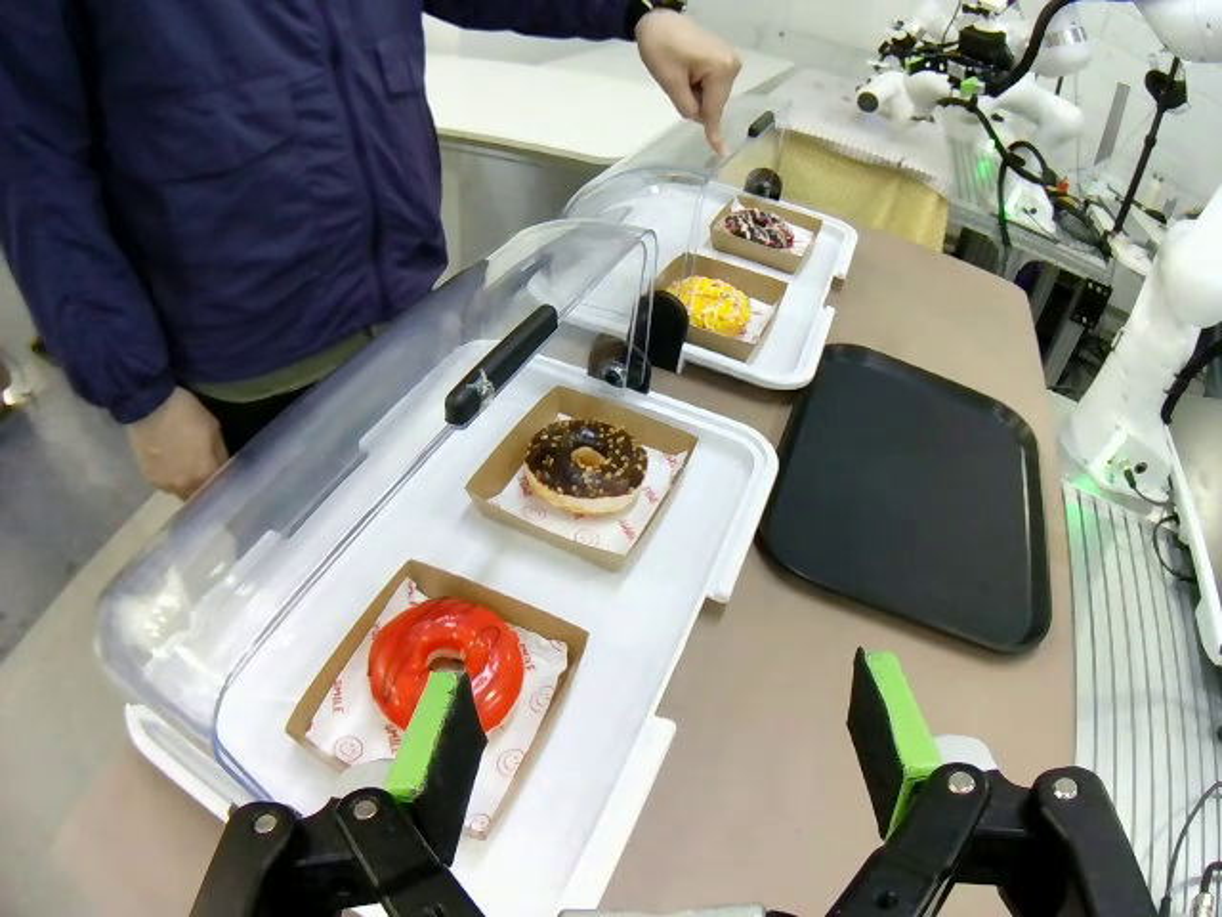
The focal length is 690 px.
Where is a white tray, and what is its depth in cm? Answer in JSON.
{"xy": [638, 610], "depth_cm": 46.7}
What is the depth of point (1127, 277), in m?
1.73
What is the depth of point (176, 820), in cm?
32.0
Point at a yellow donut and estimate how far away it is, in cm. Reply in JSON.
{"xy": [718, 306], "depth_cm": 71.3}
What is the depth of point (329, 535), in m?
0.30
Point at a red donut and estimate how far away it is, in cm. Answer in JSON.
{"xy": [443, 629], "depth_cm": 40.0}
